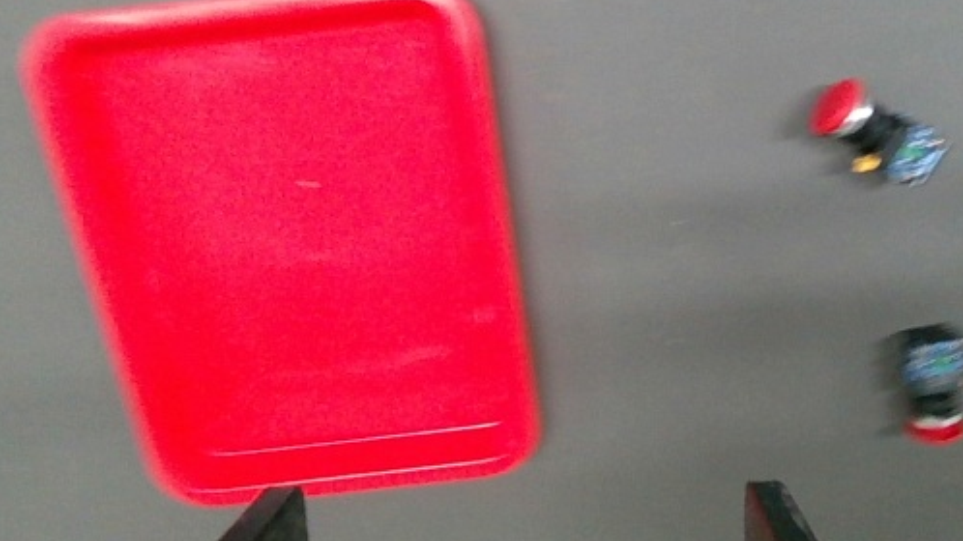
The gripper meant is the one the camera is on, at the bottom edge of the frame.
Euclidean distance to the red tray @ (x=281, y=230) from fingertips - 38.5 cm
